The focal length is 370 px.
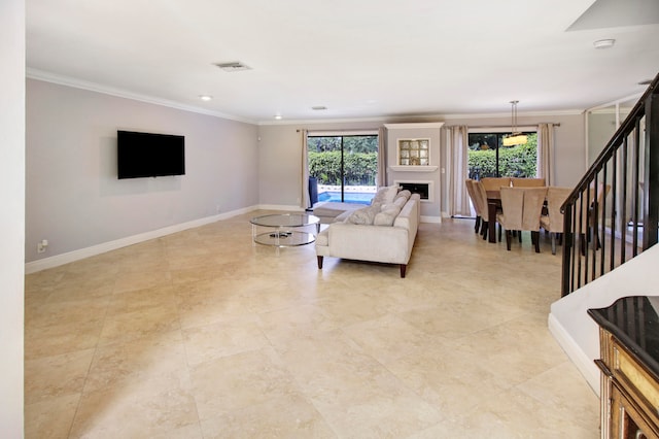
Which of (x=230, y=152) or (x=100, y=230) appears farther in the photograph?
(x=230, y=152)

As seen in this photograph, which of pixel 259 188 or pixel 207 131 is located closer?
pixel 207 131

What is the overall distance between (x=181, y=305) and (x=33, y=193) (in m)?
2.63

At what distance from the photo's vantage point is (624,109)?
23.3ft

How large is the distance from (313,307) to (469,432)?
1.81 m

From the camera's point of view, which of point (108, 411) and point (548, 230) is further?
point (548, 230)

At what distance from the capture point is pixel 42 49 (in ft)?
12.0

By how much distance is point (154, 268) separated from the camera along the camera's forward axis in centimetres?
468

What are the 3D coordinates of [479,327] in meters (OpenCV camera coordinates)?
(1.22, 0.88, 3.02)

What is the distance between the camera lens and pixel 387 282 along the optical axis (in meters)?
4.14

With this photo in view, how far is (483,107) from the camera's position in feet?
24.1

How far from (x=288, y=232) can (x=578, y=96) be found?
544cm

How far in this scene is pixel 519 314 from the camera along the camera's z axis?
10.7ft

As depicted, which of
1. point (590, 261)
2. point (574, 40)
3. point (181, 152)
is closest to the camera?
point (574, 40)

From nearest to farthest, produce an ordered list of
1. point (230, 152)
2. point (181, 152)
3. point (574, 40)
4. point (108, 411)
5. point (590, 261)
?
point (108, 411)
point (574, 40)
point (590, 261)
point (181, 152)
point (230, 152)

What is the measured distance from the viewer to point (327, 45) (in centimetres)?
347

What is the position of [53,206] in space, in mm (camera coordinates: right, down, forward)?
(-3516, -164, 4703)

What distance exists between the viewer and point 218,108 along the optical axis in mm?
7453

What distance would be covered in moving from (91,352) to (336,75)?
3.85 meters

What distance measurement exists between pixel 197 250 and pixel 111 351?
119 inches

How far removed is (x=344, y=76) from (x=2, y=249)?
13.3 feet

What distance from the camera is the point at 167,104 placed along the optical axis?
6484 millimetres

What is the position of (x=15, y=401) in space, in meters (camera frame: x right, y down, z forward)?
(-1.29, 0.75, 1.52)
